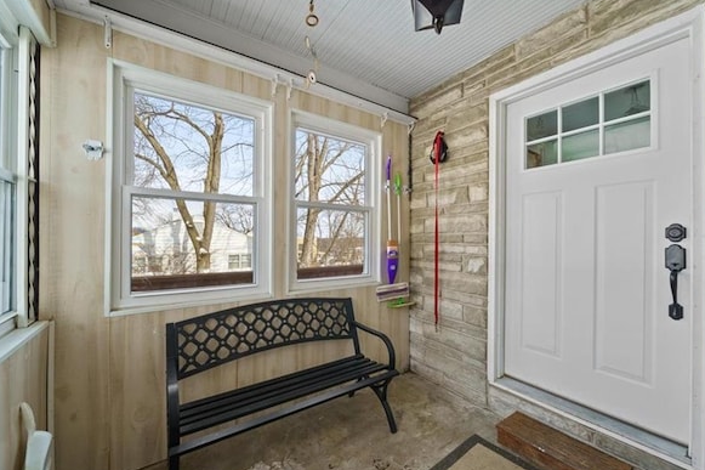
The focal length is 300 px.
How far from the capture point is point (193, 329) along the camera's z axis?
174cm

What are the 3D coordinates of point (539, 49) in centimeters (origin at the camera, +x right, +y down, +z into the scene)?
(121, -121, 198)

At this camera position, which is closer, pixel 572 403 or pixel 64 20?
pixel 64 20

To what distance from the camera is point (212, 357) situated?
1763mm

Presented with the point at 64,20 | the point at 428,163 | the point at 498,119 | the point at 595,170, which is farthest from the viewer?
the point at 428,163

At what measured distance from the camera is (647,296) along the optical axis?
1602 mm

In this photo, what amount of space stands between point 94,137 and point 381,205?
1.98 meters

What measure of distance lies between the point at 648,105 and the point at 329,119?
1.92 metres

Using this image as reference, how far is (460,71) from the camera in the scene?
2458 millimetres

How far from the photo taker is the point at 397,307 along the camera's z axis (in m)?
2.76

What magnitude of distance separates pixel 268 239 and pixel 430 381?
1860 millimetres

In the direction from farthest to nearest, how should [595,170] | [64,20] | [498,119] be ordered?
[498,119] → [595,170] → [64,20]

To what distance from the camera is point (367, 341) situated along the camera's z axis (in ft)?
8.39

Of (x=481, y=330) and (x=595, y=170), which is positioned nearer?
(x=595, y=170)

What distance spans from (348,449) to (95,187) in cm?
202

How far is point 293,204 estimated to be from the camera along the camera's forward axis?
2.21 m

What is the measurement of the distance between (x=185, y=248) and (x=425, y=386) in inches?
85.4

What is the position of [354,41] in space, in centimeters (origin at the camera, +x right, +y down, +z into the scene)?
(1, -134, 211)

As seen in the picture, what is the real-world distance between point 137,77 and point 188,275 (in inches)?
45.3

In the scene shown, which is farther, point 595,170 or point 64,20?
point 595,170

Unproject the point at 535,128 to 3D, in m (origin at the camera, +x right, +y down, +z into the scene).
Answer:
(1.27, -0.74, 2.11)

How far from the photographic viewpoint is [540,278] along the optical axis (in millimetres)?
2041

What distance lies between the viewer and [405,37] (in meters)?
2.06
